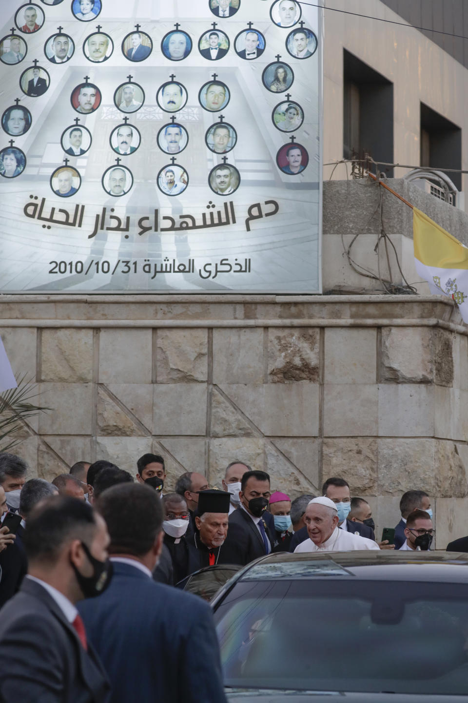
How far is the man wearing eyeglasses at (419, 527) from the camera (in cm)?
1560.9
